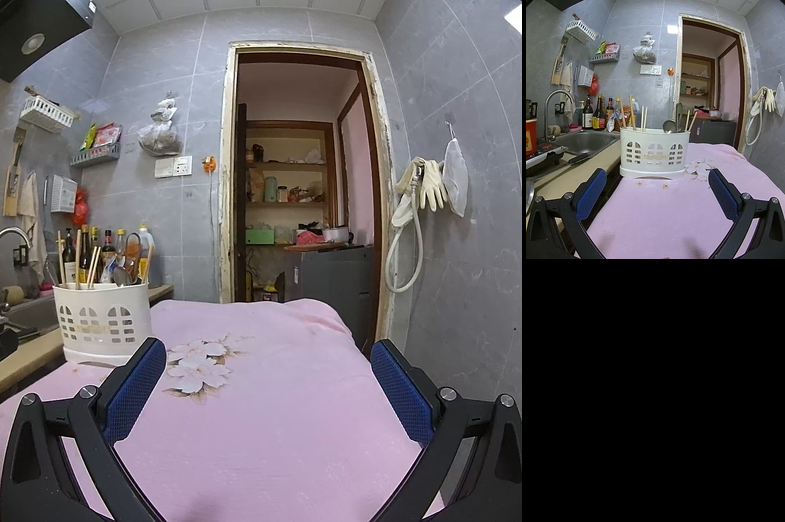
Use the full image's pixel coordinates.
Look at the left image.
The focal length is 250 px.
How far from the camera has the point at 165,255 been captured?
99.1cm

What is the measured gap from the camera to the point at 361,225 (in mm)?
1705

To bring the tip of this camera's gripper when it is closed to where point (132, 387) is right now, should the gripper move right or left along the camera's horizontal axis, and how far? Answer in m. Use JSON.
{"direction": "left", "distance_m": 0.052}

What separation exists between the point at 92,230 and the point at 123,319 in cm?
86.2

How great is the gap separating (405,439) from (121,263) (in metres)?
0.989

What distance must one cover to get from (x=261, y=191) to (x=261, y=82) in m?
1.052

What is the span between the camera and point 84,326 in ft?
0.974

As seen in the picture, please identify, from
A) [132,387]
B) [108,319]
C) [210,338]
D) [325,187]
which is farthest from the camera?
[325,187]

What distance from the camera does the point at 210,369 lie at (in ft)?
1.090

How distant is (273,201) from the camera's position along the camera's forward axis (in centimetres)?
223.4

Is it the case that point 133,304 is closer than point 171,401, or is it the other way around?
point 171,401

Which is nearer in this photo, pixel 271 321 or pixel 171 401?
pixel 171 401

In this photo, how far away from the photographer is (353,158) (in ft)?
5.800

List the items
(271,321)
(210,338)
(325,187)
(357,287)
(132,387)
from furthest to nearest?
(325,187), (357,287), (271,321), (210,338), (132,387)

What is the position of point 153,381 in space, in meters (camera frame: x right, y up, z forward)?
(-0.047, -0.052, 0.091)

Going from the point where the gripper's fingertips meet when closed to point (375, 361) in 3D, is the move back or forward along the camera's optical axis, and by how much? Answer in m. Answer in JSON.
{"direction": "back", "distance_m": 0.028}

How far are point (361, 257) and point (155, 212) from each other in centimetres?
111.7

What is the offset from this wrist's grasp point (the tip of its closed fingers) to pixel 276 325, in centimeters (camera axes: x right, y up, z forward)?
(3.0, -9.6, 38.7)

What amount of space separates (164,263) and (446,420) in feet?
3.461

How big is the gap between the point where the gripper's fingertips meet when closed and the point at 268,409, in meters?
0.171

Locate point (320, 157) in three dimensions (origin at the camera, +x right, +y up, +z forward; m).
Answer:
(0.570, 1.005, 2.193)

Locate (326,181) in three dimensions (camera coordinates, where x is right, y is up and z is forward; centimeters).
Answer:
(61.6, 75.4, 217.9)

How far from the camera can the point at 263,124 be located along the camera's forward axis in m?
2.105

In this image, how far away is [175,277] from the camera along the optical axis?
99.8 cm

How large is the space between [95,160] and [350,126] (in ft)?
5.973

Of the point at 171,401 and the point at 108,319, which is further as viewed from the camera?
the point at 108,319

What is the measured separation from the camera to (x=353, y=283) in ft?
4.483
